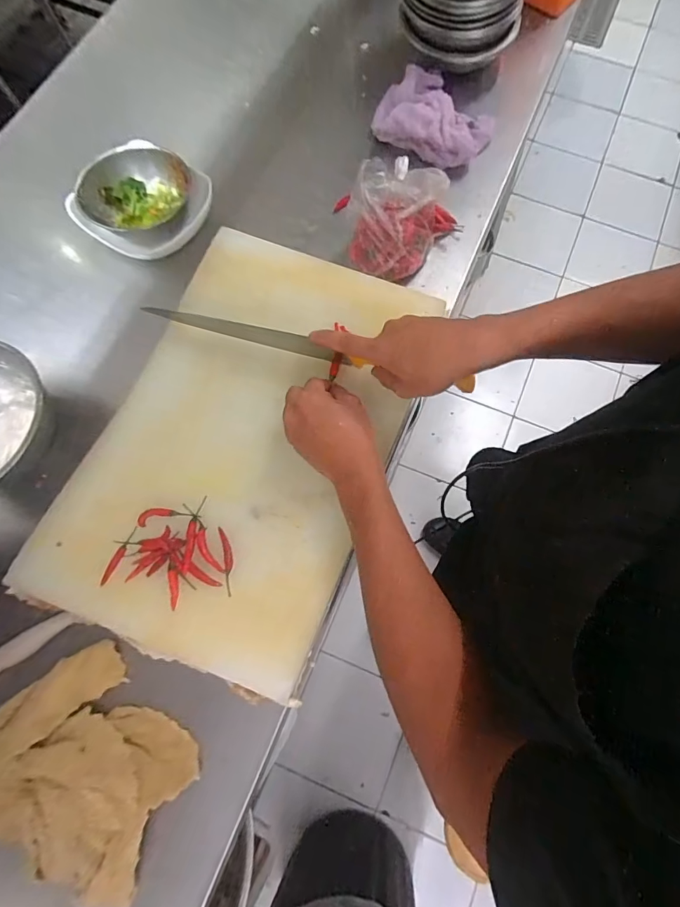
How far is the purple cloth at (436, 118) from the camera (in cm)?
61.5
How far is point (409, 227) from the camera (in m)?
0.470
